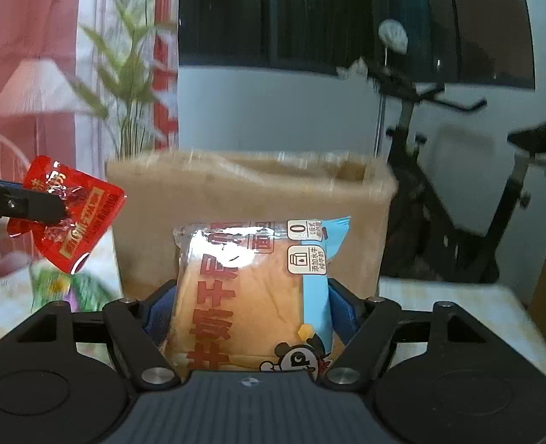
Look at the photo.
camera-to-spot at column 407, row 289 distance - 52.1 centimeters.
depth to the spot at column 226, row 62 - 129.9 centimeters.
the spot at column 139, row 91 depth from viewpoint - 77.7 centimeters.
